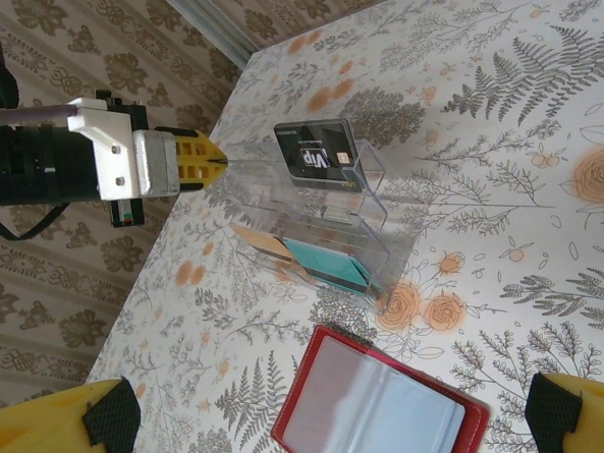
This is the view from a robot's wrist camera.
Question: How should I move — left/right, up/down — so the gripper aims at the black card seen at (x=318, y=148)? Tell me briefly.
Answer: The move is 0.7 cm left and 1.0 cm up.

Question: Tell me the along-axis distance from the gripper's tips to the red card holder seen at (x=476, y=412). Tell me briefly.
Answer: Approximately 10.8 cm.

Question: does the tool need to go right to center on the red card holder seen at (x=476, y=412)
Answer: yes

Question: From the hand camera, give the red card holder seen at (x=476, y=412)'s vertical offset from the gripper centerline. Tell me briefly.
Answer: Nudge it 12.7 cm down.

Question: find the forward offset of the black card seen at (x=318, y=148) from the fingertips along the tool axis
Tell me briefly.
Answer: It's 23.4 cm.

